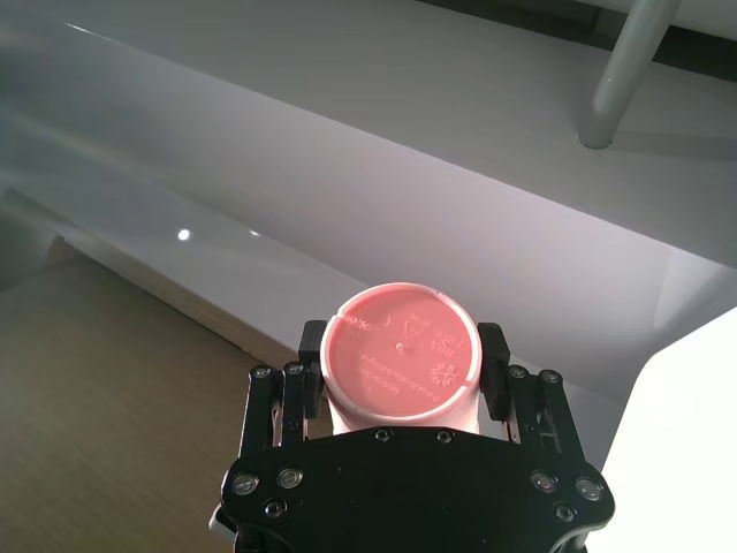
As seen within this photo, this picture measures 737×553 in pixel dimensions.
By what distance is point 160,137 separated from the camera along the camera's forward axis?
1.130 m

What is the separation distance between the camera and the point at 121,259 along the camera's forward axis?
1.336 m

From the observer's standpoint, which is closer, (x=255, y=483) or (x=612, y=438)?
(x=255, y=483)

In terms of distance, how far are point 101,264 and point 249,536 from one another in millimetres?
1464

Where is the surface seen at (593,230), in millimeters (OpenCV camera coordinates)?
(305, -69, 619)

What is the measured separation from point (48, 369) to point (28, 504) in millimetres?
322

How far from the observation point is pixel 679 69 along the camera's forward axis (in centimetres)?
74.8

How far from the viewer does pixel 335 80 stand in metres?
0.787

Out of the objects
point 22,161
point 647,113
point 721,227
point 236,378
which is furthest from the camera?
point 22,161

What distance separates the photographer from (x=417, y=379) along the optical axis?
0.142 m

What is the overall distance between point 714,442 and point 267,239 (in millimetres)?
1107

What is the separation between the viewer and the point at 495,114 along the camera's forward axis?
28.26 inches

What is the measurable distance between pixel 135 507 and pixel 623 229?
1.079 metres

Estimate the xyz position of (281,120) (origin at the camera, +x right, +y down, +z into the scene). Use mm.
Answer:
(-160, -288, 808)

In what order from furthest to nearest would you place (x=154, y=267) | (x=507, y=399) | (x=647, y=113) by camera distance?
(x=154, y=267), (x=647, y=113), (x=507, y=399)

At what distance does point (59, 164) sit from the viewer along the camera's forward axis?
1.518m

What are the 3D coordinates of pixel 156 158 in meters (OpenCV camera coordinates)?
(-0.602, -0.344, 1.262)

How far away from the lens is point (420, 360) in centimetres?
14.6

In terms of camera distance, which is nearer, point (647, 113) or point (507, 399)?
point (507, 399)

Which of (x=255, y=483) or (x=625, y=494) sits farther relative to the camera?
(x=625, y=494)

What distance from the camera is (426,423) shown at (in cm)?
13.4

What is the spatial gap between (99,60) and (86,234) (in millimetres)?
588

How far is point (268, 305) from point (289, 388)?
1.085 m
